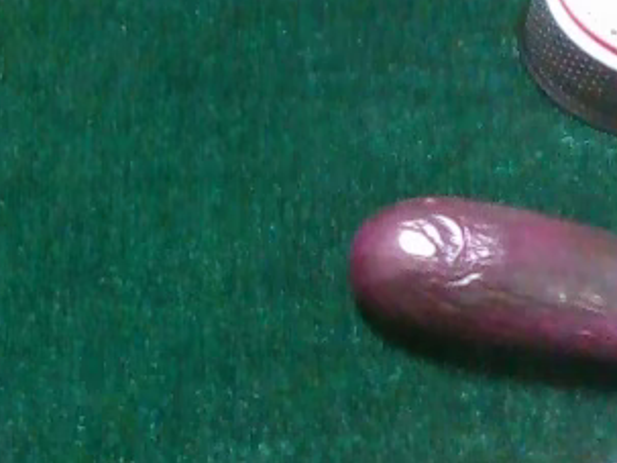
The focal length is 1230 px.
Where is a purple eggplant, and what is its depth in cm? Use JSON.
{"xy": [453, 266], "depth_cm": 36.9}
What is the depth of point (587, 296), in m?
0.37
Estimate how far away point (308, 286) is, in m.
0.41
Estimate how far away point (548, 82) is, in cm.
45.0
